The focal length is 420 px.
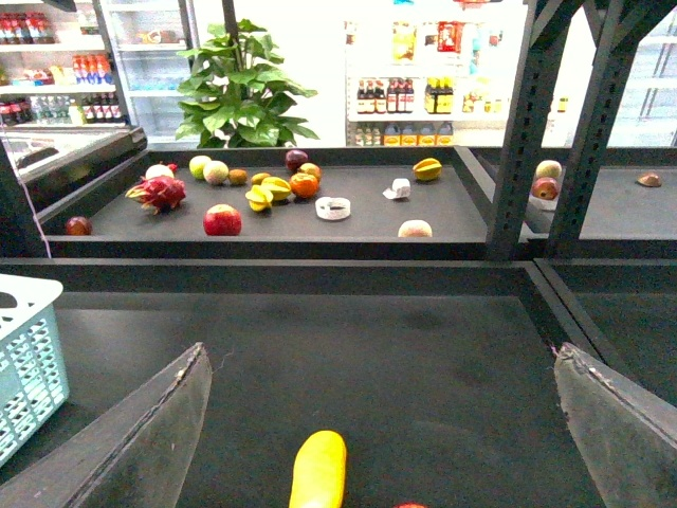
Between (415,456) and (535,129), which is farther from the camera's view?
(535,129)

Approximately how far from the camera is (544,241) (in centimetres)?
89.3

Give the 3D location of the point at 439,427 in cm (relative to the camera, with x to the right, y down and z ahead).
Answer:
(13.9, 23.3, 58.2)

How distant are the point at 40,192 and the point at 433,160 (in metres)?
1.136

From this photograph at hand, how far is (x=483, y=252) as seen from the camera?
876 mm

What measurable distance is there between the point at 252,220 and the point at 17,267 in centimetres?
53.2

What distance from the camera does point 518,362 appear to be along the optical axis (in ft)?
2.238

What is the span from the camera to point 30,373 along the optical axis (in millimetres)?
551

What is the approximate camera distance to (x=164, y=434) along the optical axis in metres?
0.078

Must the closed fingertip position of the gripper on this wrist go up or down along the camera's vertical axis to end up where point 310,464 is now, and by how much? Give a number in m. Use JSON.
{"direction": "down", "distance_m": 0.217}

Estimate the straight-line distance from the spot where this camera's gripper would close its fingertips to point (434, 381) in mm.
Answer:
594

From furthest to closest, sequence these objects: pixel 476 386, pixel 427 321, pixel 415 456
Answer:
pixel 427 321
pixel 476 386
pixel 415 456

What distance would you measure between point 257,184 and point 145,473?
1.313m

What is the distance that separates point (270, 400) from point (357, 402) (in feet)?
0.423

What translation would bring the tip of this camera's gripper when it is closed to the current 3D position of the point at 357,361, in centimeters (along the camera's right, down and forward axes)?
(2.1, 14.6, 59.3)

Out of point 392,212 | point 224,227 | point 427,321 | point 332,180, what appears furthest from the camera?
point 332,180

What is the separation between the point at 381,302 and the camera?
2.713 ft

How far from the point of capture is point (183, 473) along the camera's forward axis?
87mm

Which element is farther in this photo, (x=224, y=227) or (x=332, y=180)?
(x=332, y=180)

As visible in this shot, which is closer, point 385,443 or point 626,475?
point 626,475

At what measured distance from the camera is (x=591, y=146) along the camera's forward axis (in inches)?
29.24

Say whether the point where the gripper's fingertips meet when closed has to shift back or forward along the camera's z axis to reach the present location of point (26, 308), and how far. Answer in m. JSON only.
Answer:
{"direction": "forward", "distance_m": 0.427}

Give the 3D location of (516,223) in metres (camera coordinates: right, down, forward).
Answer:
(0.339, -0.067, 0.803)

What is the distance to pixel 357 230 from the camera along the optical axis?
109.1 centimetres

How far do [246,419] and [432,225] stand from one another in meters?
0.696

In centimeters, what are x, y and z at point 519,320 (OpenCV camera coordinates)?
(33.1, 11.2, 77.0)

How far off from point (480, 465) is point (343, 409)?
0.643ft
